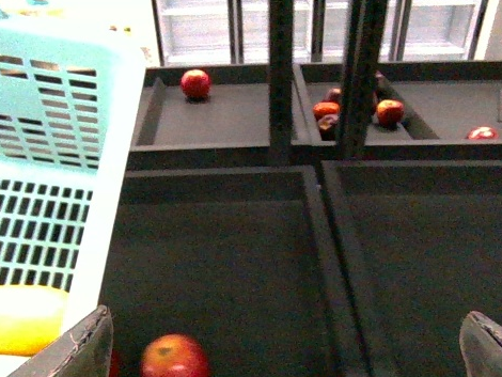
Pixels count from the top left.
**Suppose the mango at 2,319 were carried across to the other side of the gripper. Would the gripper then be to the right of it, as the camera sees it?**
no

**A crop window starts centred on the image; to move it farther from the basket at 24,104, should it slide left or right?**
right

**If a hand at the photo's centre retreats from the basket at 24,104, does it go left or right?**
right

